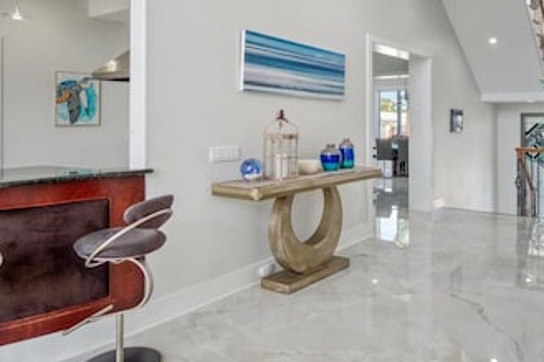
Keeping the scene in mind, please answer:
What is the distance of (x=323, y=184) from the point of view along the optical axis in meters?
3.73

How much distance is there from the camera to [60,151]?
632 cm

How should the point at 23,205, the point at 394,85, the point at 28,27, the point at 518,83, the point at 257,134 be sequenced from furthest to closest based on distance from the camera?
the point at 394,85 > the point at 518,83 > the point at 28,27 > the point at 257,134 > the point at 23,205

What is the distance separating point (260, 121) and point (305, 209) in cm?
113

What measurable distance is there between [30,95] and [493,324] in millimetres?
5575

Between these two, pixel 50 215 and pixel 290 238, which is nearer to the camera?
pixel 50 215

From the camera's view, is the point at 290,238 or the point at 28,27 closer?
the point at 290,238

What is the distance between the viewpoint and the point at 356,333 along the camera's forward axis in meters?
3.06

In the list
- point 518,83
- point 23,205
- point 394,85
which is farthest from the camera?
point 394,85

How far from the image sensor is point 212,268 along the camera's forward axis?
3.78 meters

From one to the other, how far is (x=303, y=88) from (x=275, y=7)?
799 mm

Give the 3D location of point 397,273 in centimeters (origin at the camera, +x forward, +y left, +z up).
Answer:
(411, -113, -81)

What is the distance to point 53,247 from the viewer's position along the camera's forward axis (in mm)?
2991

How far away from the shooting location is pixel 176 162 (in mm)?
3447

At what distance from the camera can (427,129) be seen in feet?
21.1

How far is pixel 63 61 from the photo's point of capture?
20.2 ft

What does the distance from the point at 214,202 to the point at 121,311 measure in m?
1.12

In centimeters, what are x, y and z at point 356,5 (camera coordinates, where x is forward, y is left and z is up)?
(495, -96, 199)

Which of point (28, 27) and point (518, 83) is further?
point (518, 83)

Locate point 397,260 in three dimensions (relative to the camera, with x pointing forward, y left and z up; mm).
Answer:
(4486, -1238, -757)

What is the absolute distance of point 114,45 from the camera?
6534 mm

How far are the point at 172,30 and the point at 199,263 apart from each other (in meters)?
1.71

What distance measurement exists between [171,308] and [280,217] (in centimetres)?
98
